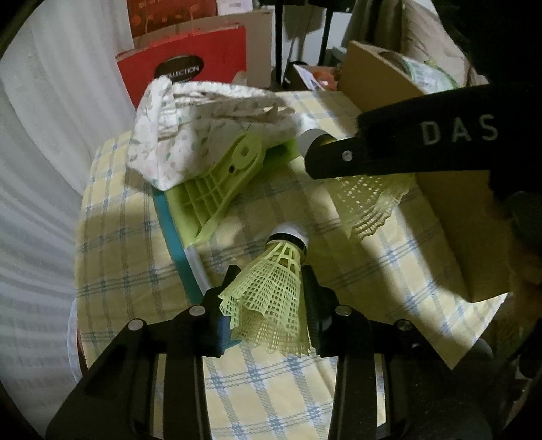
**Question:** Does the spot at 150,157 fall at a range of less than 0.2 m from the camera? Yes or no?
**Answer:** yes

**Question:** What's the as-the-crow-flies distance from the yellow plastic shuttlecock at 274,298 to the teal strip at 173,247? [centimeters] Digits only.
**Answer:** 10.6

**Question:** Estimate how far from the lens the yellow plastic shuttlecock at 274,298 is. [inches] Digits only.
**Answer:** 3.5

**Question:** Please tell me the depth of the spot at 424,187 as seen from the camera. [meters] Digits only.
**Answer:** 0.190

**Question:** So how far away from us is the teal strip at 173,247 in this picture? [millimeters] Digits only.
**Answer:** 157

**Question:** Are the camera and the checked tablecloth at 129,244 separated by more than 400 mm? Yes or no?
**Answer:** no

